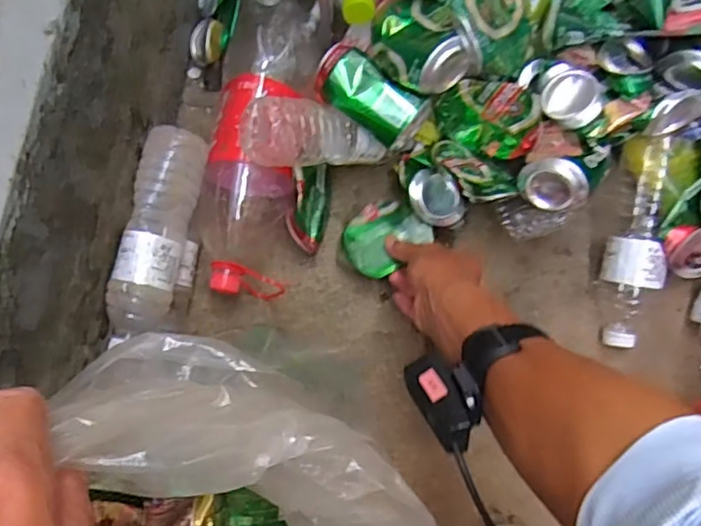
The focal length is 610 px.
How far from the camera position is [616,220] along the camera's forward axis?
0.698 metres

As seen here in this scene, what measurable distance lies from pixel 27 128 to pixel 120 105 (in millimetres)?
162

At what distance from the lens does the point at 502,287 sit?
2.319 ft

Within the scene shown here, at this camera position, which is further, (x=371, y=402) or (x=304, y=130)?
(x=371, y=402)

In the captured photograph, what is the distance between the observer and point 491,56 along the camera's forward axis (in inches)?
22.38

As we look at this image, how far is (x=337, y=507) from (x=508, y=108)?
1.383ft

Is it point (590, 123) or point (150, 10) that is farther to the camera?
point (590, 123)

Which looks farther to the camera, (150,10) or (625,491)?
(150,10)

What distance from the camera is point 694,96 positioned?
1.938ft

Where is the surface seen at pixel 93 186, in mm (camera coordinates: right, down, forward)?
(-212, -63, 484)

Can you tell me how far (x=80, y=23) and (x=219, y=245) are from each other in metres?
0.262

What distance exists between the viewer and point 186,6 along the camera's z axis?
667 millimetres

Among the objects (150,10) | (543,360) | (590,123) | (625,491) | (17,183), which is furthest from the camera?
(590,123)

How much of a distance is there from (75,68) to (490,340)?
351mm

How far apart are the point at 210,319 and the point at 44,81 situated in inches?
13.63

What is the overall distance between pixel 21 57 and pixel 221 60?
13.69 inches

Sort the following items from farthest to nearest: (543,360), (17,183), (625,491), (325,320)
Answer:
(325,320) > (543,360) > (17,183) > (625,491)

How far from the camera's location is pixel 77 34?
1.320ft

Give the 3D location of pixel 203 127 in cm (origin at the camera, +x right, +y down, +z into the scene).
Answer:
(-17.6, -16.2, 71.2)

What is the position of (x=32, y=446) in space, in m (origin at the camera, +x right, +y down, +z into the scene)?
(-0.112, 0.065, 0.206)

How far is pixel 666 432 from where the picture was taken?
0.317 m

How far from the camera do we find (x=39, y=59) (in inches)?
14.48

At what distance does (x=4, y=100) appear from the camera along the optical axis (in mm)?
356
